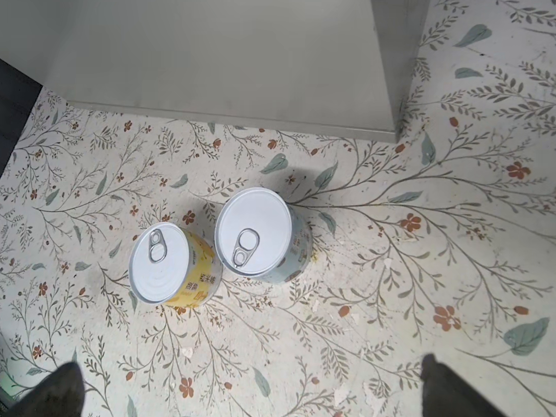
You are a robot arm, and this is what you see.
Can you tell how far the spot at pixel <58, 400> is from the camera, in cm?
~8.2 centimeters
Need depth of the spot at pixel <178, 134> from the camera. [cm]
~45.5 centimeters
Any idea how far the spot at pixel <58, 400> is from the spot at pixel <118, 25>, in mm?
~291 millimeters
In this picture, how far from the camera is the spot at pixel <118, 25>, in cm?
~28.2 centimeters
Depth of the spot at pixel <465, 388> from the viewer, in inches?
~3.3 inches
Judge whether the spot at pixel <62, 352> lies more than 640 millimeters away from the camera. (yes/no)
no
